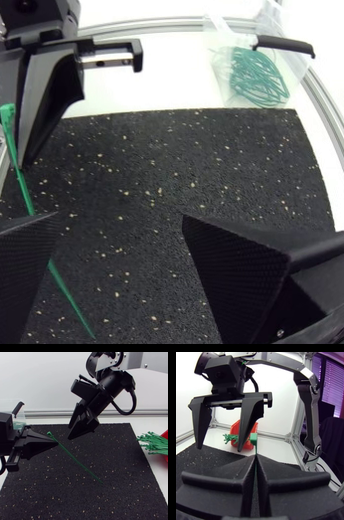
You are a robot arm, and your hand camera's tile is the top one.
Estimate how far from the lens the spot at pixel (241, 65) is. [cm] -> about 33.7 cm
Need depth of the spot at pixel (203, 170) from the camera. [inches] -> about 14.0 in
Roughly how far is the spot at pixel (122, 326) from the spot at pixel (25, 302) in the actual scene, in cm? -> about 24.0 cm
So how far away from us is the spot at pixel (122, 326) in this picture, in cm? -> about 24.3 cm
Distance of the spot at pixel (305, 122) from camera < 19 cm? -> nope
